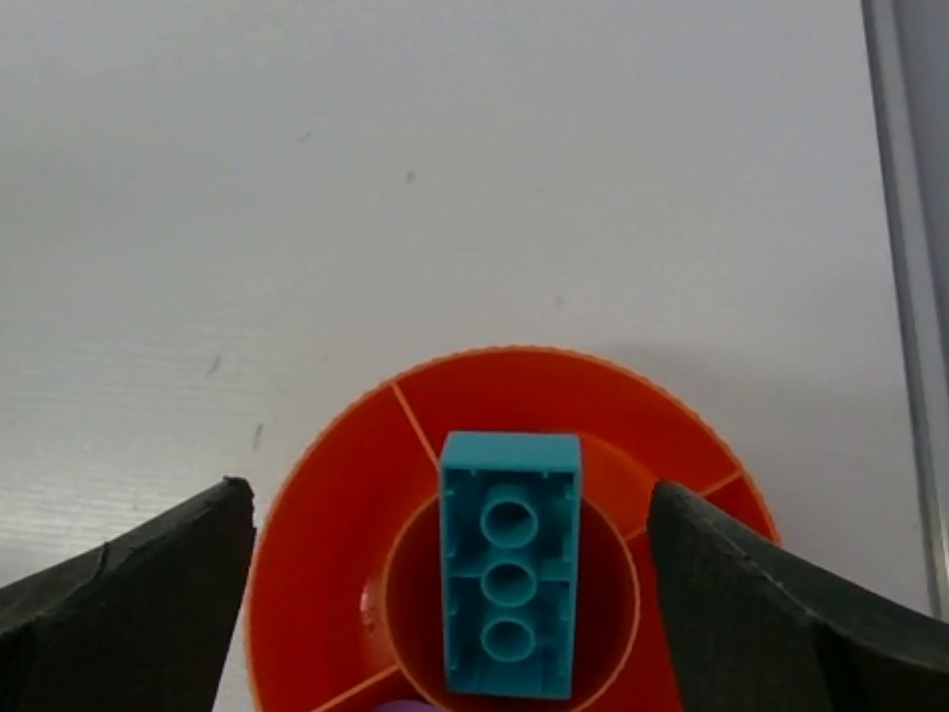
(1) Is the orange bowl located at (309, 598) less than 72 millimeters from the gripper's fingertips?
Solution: nope
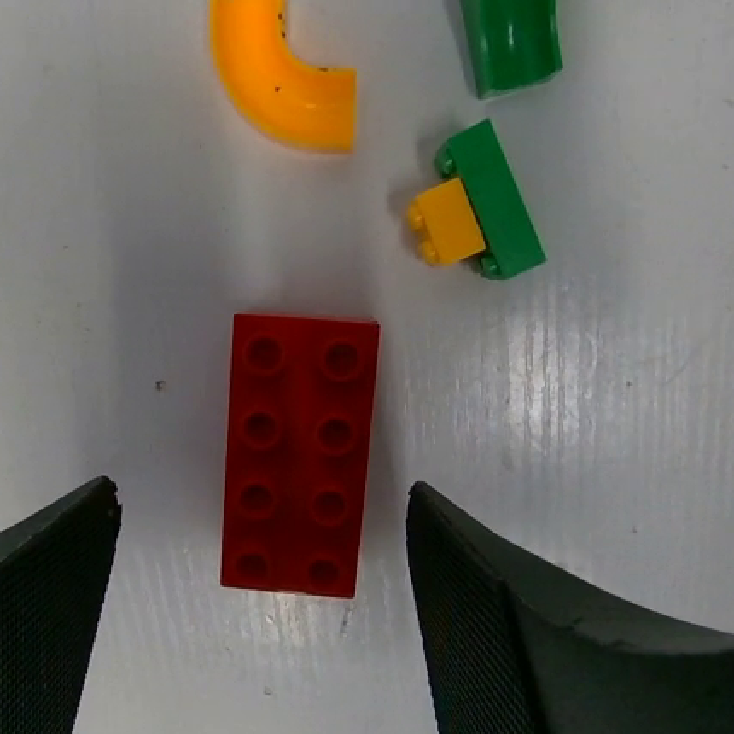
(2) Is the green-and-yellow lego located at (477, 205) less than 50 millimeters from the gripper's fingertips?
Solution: nope
